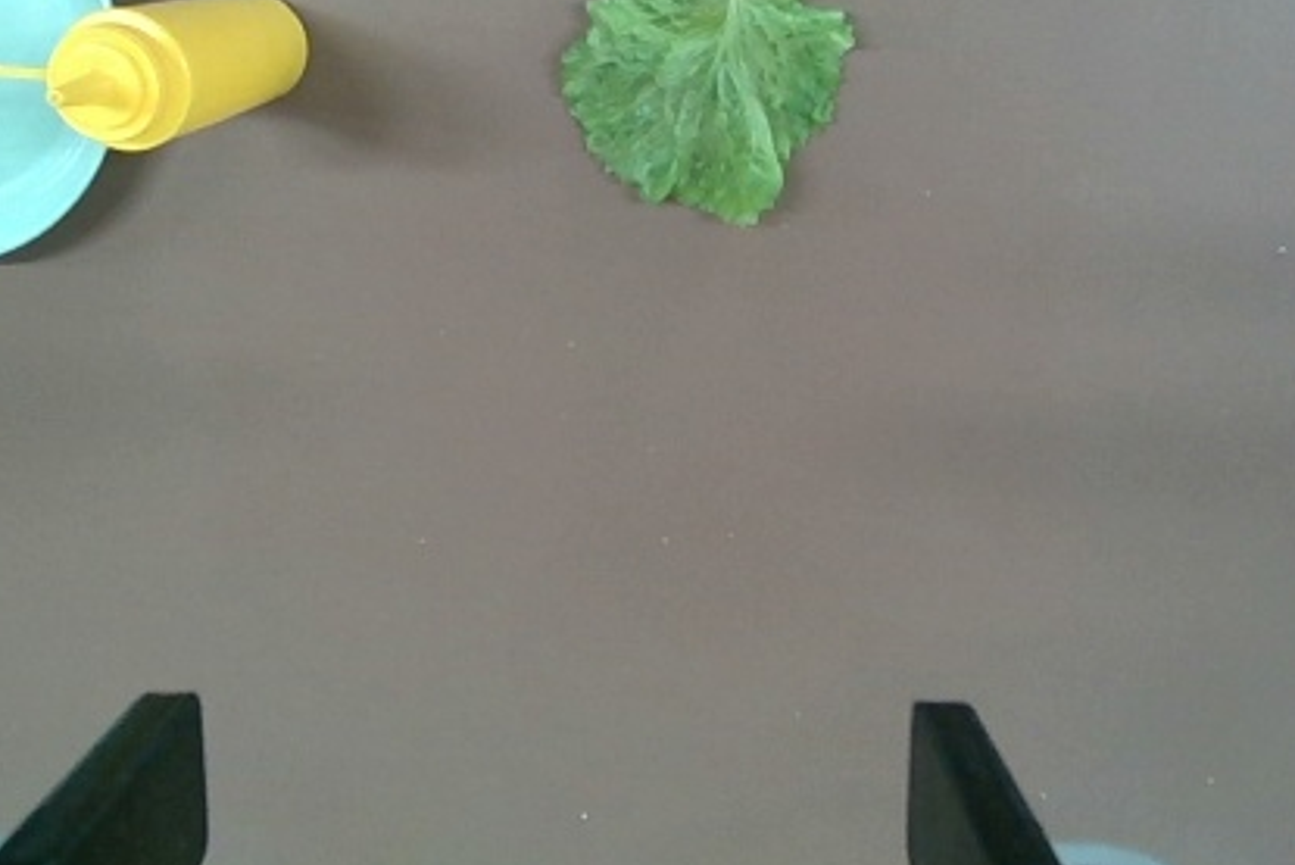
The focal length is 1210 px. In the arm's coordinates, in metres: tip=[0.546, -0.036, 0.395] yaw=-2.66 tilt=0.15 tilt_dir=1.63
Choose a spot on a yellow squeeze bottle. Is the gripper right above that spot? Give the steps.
Yellow squeeze bottle: pixel (188, 70)
Spot straight below the gripper: (667, 206)
Gap right in the picture ≈ -0.158 m
Gap up in the picture ≈ 0.073 m
Picture right, in the arm's axes = (cos(yaw), sin(yaw)) = (cos(-2.66), sin(-2.66)) = (-0.886, -0.463)
Picture up, in the arm's axes = (-sin(yaw), cos(yaw)) = (0.463, -0.886)
Move = gap right * picture right + gap up * picture up = -0.158 * (-0.886, -0.463) + 0.073 * (0.463, -0.886) = (0.174, 0.008) m
Target = tip + move = (0.546, -0.036) + (0.174, 0.008) = (0.720, -0.028) m
Distance to move = sqrt(0.174^2 + 0.008^2) = 0.174 m
Lined up (within 0.02 m)? 0.174 >= 0.02, so no
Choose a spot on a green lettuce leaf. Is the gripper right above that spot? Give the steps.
Green lettuce leaf: pixel (719, 54)
Spot straight below the gripper: (667, 206)
Gap right in the picture ≈ 0.024 m
Gap up in the picture ≈ 0.069 m
Picture right, in the arm's axes = (cos(yaw), sin(yaw)) = (cos(-2.66), sin(-2.66)) = (-0.886, -0.463)
Picture up, in the arm's axes = (-sin(yaw), cos(yaw)) = (0.463, -0.886)
Move = gap right * picture right + gap up * picture up = 0.024 * (-0.886, -0.463) + 0.069 * (0.463, -0.886) = (0.011, -0.072) m
Target = tip + move = (0.546, -0.036) + (0.011, -0.072) = (0.557, -0.108) m
Distance to move = sqrt(0.011^2 + (-0.072)^2) = 0.073 m
Lined up (within 0.02 m)? 0.073 >= 0.02, so no
